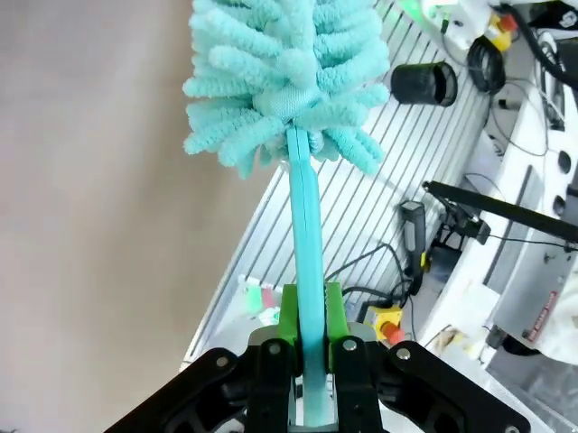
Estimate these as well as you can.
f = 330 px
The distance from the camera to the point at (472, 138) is 696 mm.
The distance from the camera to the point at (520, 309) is 726 mm.
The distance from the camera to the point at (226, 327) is 545 mm.
